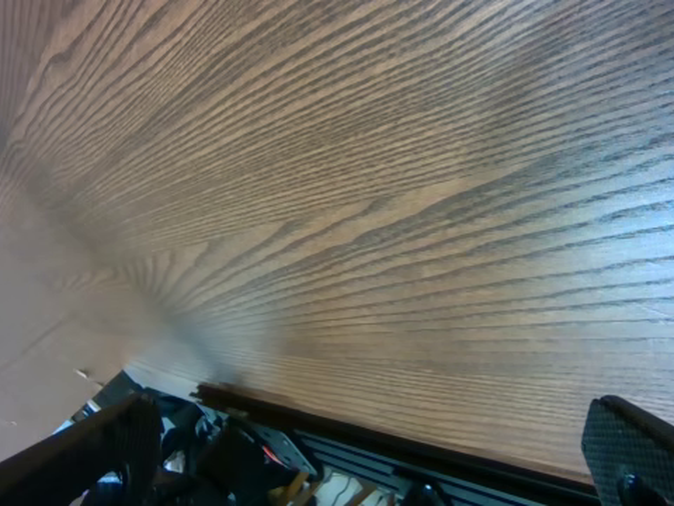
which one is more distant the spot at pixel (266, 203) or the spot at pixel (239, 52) spot at pixel (266, 203)
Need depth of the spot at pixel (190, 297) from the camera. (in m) 0.451
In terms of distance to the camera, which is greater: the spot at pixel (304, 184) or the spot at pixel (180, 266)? spot at pixel (180, 266)
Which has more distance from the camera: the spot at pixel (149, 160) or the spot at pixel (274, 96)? spot at pixel (149, 160)
